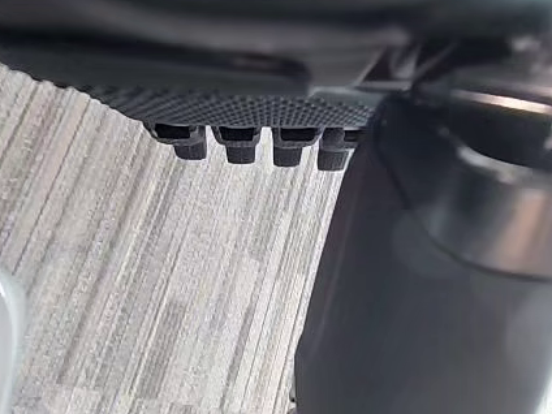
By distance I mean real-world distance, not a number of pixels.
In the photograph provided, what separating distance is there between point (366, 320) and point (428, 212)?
19 millimetres

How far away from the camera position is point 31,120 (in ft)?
1.709

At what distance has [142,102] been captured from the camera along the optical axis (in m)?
0.072

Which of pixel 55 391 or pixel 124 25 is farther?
pixel 55 391

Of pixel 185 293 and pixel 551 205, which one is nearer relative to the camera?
pixel 551 205

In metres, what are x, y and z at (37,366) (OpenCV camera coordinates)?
(-0.313, 0.209, 0.511)

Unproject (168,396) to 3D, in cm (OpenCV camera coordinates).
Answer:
(-16.3, 28.7, 58.9)

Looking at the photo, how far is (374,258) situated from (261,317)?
25.06 inches

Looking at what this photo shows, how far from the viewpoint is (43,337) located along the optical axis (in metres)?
0.516

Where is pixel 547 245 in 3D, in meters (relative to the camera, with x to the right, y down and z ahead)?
(0.034, 0.005, 0.048)

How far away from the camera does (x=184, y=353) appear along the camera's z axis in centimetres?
60.3

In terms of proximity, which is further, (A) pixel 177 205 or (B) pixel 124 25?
(A) pixel 177 205

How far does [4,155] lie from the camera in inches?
19.88

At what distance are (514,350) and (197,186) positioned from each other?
1.945 ft

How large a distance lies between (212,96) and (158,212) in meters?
0.557

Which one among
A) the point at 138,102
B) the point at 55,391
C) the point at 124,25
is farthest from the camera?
the point at 55,391

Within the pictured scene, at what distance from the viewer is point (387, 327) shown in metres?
0.057

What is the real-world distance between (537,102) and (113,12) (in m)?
0.053

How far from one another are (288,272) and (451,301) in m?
0.649

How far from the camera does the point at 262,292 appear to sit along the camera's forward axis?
669mm

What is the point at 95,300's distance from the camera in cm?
54.7

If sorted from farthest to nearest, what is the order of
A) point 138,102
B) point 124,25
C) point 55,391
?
point 55,391
point 138,102
point 124,25

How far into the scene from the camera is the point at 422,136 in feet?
0.170
